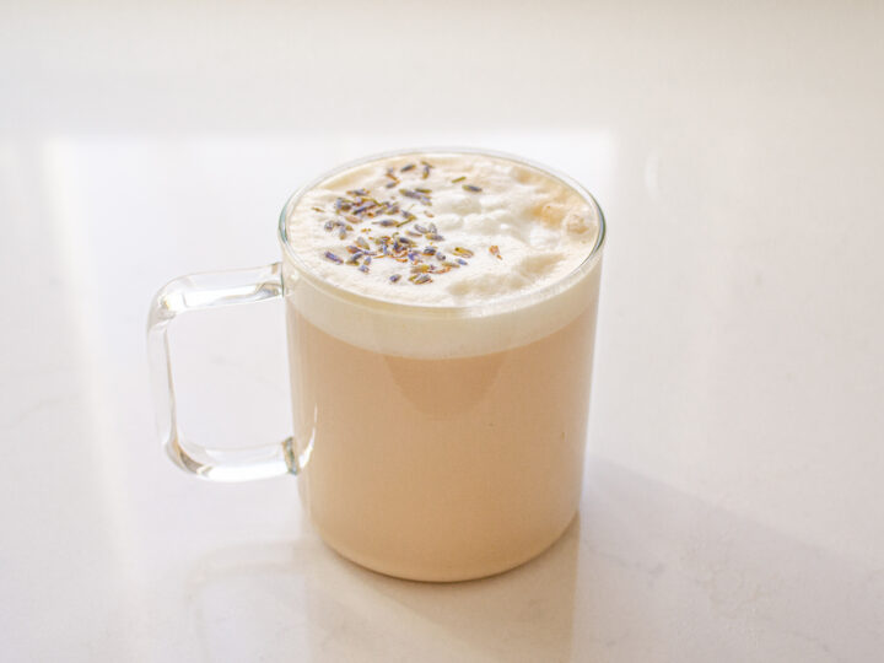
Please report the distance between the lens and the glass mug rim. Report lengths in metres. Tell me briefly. That's 0.457 m.
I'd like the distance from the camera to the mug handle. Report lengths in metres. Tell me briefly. 0.509 m from the camera.
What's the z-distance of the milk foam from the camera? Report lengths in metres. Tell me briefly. 0.496 m from the camera.
